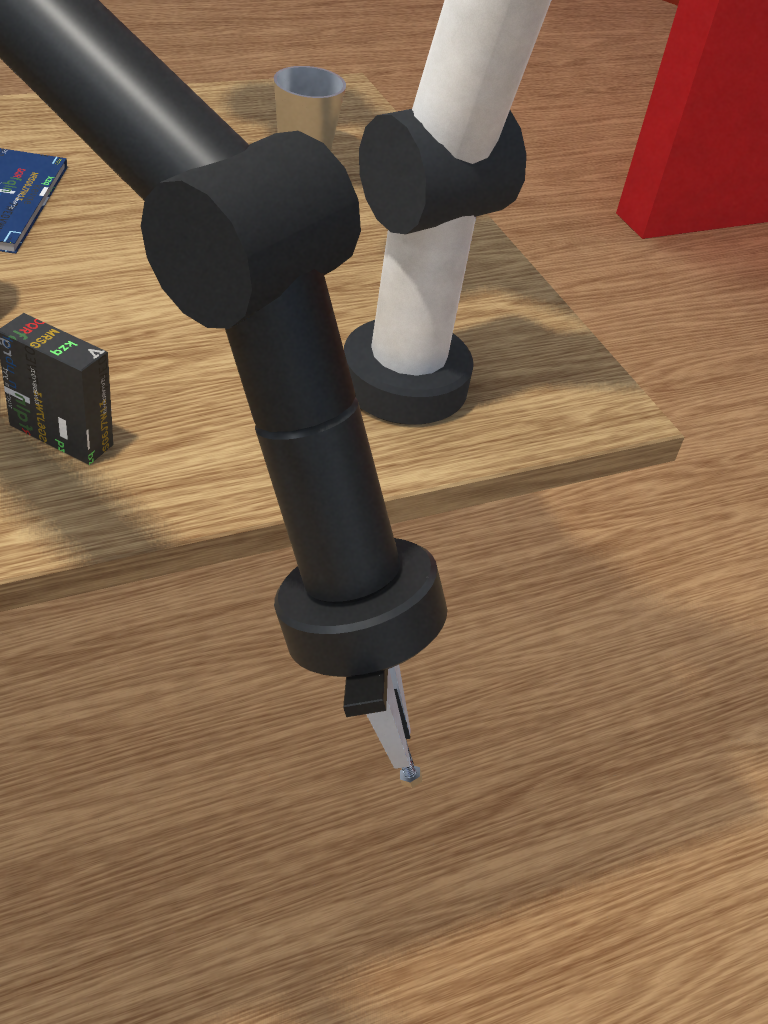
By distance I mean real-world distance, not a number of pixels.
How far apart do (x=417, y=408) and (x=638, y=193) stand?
2111 mm

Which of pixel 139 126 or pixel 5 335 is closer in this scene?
pixel 139 126

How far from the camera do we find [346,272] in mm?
1020

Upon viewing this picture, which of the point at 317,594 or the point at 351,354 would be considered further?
the point at 351,354

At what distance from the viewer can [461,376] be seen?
34.32 inches

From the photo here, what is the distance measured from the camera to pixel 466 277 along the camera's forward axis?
3.408ft

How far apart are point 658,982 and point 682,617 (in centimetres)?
64.2

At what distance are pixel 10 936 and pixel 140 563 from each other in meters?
0.838

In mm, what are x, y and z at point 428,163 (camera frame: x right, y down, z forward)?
(29, -225, 724)

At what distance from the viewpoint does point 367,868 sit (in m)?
1.495

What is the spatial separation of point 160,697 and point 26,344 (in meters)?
0.977

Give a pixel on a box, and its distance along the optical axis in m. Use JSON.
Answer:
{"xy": [56, 387], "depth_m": 0.765}

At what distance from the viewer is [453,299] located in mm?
831

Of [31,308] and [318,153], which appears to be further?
[31,308]

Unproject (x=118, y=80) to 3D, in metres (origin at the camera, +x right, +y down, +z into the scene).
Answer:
(-0.091, -0.148, 0.383)

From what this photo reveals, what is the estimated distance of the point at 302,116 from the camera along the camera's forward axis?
3.572ft

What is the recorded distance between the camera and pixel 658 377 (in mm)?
2376

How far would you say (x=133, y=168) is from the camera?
387mm
